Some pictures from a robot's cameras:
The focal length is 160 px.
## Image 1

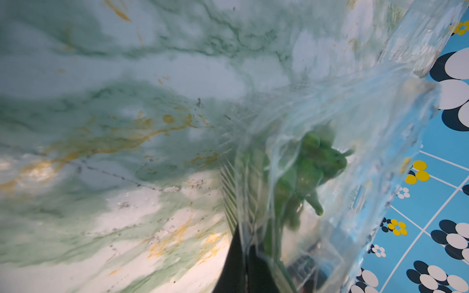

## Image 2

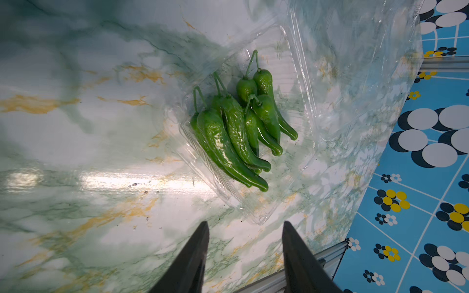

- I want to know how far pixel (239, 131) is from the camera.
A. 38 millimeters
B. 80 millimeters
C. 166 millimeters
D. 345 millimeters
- C
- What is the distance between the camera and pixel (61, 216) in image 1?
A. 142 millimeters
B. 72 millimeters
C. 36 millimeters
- B
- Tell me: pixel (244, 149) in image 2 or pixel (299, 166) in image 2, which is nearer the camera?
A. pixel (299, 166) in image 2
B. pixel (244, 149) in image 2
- B
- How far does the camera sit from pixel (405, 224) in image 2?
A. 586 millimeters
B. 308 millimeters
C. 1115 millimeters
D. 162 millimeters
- A
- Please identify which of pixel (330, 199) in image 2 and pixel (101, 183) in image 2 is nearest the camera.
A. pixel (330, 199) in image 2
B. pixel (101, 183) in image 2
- B
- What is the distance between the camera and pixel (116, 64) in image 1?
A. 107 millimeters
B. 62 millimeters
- B
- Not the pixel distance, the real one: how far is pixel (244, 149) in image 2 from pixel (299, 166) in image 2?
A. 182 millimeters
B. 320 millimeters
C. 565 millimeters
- A
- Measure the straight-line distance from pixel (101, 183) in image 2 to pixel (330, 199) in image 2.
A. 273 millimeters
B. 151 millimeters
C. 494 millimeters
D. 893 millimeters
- C
